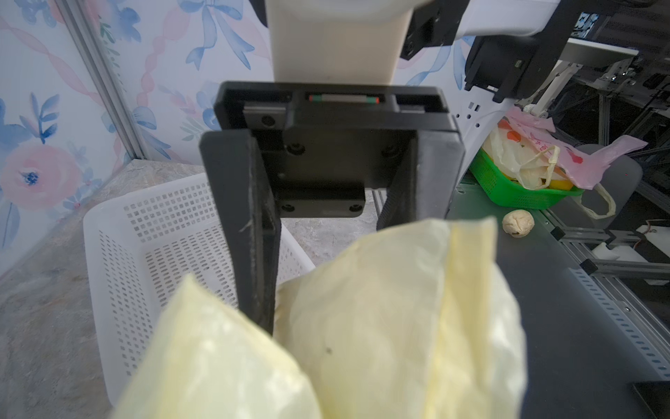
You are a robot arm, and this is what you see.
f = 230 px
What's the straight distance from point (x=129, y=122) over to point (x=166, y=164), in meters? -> 0.132 meters
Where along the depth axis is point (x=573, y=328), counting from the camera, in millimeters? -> 464 millimeters
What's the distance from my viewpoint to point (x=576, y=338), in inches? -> 17.7 inches
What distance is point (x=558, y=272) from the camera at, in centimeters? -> 55.9 centimeters
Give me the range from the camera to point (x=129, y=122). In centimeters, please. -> 62.7 centimeters
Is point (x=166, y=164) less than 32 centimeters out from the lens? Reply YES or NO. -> NO
